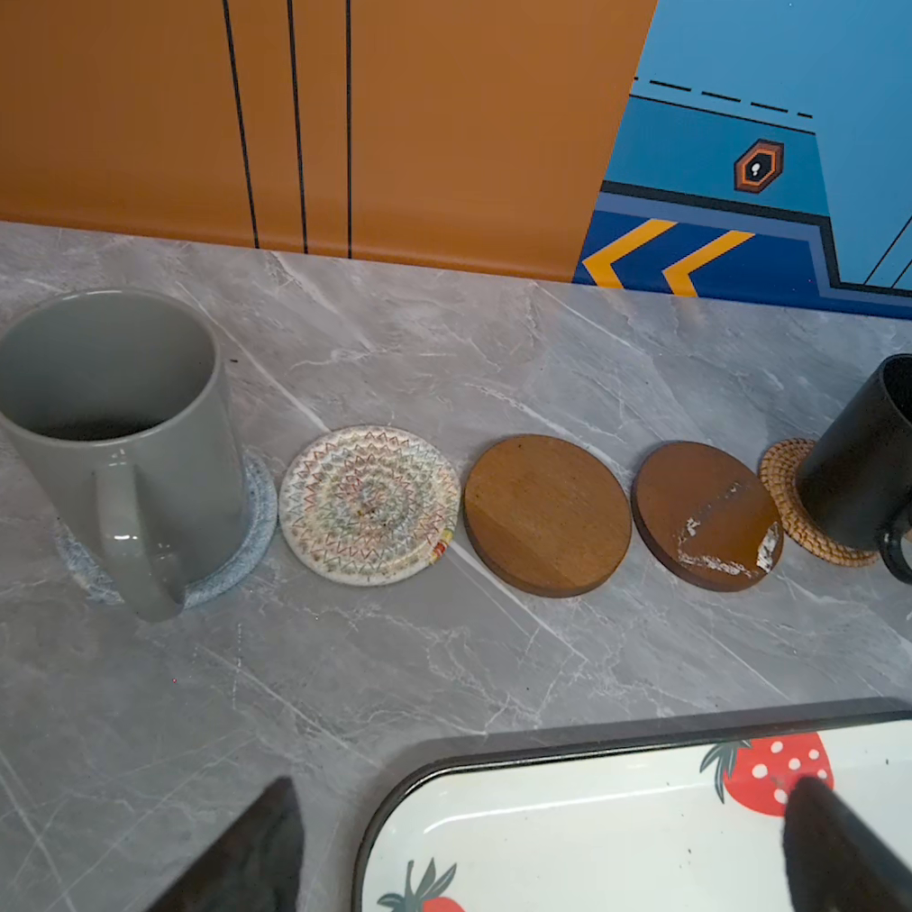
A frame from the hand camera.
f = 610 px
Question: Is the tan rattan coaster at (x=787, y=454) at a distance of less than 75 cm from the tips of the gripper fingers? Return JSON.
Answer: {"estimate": true}

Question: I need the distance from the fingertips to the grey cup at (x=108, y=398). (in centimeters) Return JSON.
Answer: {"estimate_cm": 28.4}

